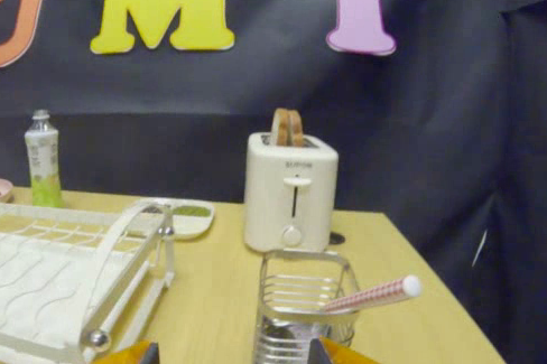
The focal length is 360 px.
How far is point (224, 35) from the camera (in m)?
0.715
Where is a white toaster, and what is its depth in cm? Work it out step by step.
Pixel: (291, 171)
Edges: (246, 191), (333, 196)
Size in the image = sqrt((333 - 246)^2 + (196 - 191)^2) = 87 px
Physical size: about 11.9 cm
Distance = focal length * physical size / size in the image = 360 * 11.9 / 87 = 49.2 cm
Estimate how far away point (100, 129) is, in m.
0.787
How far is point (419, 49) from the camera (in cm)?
70.1
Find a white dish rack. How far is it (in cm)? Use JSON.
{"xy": [12, 278], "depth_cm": 36.1}
